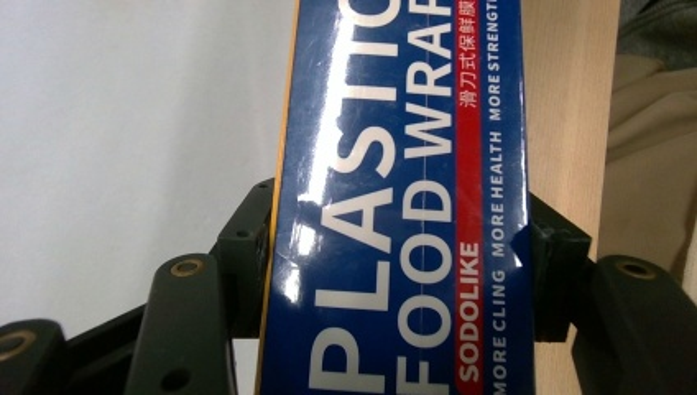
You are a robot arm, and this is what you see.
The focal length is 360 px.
What's the distance to the spot at 466,331 from the camera position in cm? around 6.9 cm
Say the depth of the spot at 173,234. (Unit: cm) around 16.7 cm
Need depth of the spot at 181,223 from the camera. (Unit: cm) around 16.8 cm
Estimate the real-world distance between the box at 395,204 and the spot at 18,125. (Unit: cm) around 19.7 cm
